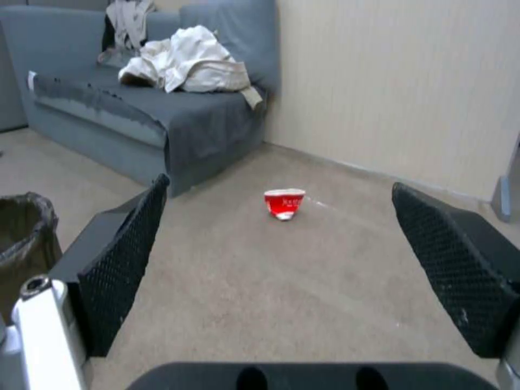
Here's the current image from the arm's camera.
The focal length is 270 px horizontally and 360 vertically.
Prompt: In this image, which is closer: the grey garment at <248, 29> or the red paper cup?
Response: The red paper cup is closer to the camera.

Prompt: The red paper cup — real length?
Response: 128 millimetres, roughly.

